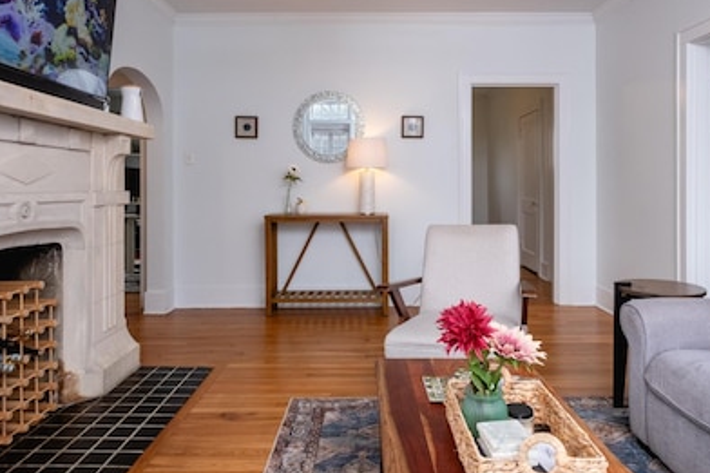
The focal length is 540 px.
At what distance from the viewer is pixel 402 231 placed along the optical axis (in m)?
4.80

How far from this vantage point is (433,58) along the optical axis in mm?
4653

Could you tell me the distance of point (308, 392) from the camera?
2.93 metres

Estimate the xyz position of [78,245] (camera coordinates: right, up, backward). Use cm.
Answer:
(-139, -4, -276)

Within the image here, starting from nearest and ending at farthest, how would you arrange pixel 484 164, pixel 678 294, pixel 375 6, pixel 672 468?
1. pixel 672 468
2. pixel 678 294
3. pixel 375 6
4. pixel 484 164

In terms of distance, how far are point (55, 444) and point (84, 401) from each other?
0.46m

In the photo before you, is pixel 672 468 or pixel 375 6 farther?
pixel 375 6

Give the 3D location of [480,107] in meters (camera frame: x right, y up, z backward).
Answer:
(1.91, 1.96, -8.06)

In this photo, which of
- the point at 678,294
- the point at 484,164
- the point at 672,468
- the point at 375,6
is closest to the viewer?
the point at 672,468

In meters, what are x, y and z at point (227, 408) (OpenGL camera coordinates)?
(-0.62, -0.83, -2.74)

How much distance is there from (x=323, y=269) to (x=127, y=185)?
2284 millimetres

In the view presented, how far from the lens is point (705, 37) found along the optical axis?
3196mm

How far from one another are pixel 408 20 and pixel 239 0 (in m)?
1.44

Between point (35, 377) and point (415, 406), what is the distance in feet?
6.11

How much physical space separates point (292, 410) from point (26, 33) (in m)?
2.05

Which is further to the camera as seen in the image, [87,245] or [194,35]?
[194,35]

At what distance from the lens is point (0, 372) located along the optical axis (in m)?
2.33

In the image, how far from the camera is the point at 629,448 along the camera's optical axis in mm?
2284

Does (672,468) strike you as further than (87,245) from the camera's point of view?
No

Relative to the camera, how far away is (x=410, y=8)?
4.39 metres

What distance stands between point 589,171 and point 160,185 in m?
3.74

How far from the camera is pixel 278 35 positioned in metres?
4.63

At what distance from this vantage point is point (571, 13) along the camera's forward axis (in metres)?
4.54
